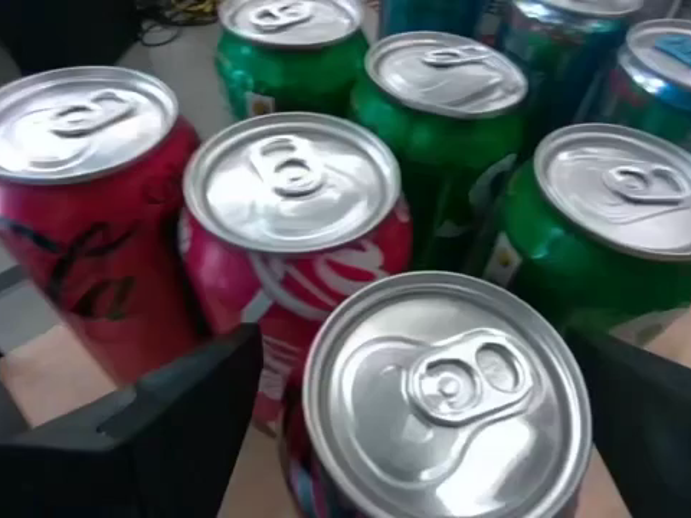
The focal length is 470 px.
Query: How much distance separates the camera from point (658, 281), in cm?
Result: 11.5 cm
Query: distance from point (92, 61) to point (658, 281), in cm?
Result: 245.9 cm
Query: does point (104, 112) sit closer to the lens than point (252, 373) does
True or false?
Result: false
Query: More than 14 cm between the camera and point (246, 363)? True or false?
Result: false
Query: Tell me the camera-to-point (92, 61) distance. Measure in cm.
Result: 208.9 cm
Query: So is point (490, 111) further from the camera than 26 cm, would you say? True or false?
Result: false
